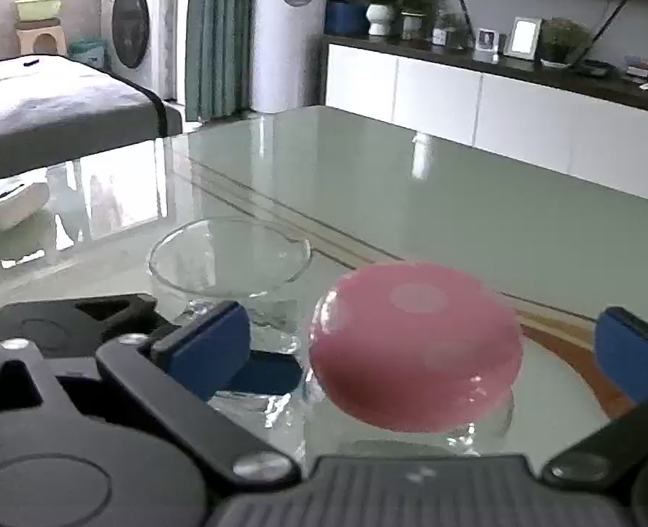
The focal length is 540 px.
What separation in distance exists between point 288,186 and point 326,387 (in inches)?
20.66

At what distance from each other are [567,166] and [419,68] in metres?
0.713

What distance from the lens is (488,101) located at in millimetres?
1774

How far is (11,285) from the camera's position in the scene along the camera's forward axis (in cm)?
40.4

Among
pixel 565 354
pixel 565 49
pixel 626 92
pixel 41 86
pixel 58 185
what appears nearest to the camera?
pixel 565 354

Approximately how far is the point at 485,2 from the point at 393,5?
0.457 m

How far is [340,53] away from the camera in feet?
7.432

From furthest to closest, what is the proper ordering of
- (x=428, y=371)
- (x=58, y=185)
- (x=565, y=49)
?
(x=565, y=49)
(x=58, y=185)
(x=428, y=371)

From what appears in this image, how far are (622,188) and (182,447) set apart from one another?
1.750m

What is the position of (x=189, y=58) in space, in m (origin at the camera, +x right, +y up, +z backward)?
(-0.683, 0.963, -2.461)

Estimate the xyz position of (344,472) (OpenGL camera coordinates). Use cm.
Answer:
(0.2, -2.6, -6.4)

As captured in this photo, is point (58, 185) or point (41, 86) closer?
point (58, 185)

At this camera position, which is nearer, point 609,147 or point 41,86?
point 41,86

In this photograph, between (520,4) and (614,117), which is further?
(520,4)

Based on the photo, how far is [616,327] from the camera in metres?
0.100

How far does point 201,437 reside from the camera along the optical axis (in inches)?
2.91

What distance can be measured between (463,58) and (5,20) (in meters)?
2.615

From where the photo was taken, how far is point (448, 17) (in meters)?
2.175

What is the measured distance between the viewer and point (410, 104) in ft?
6.744

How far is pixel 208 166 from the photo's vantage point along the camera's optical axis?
27.03 inches

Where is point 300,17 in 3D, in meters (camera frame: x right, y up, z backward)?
(-0.144, 1.166, -2.429)

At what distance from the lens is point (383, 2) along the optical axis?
91.28 inches

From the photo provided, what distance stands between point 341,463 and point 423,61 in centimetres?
209.1
